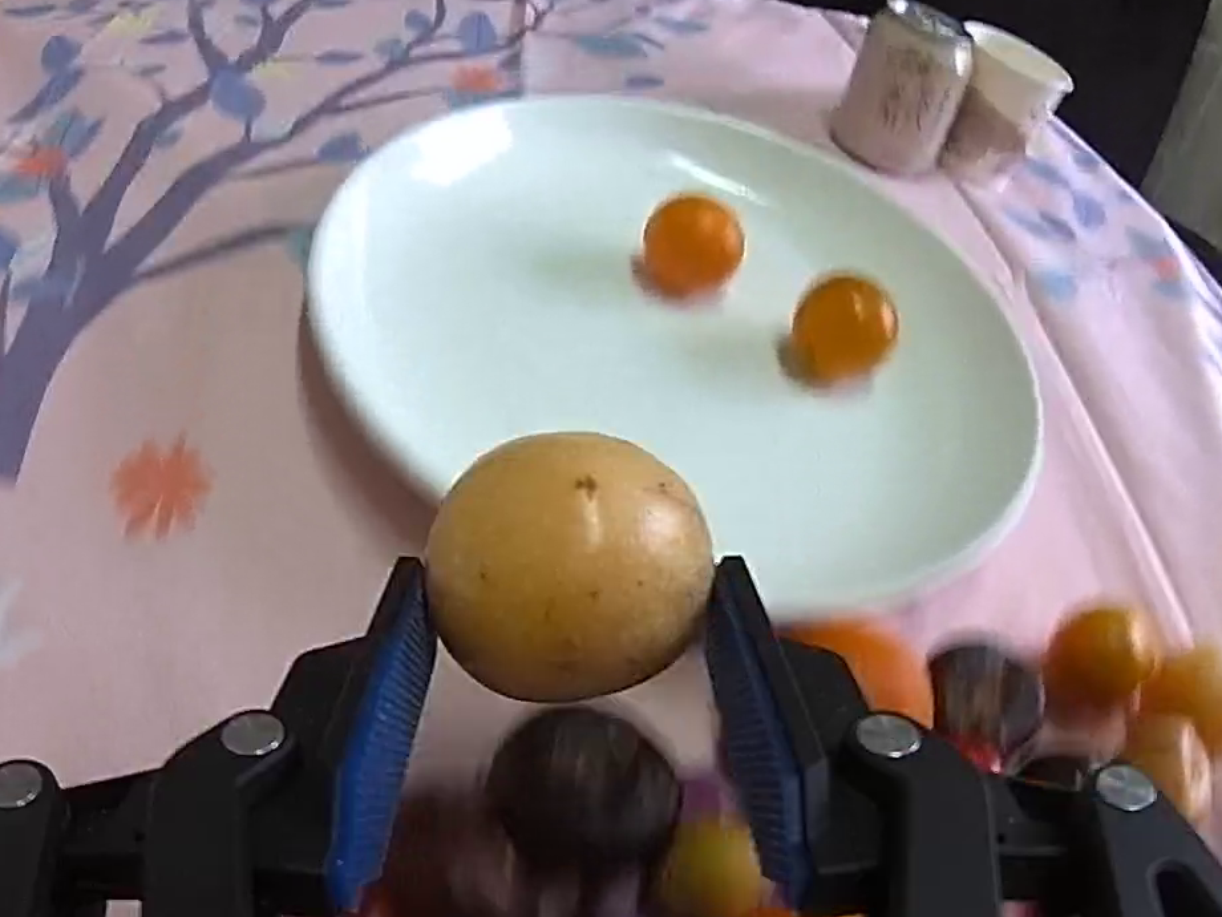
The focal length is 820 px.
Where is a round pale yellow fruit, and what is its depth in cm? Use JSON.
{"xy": [567, 550], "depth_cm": 9.9}
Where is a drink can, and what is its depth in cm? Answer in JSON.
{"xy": [893, 118], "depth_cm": 40.8}
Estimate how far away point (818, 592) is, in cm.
18.7
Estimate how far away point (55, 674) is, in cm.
16.9
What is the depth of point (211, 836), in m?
0.06
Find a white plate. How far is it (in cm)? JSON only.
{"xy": [480, 305], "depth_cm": 28.1}
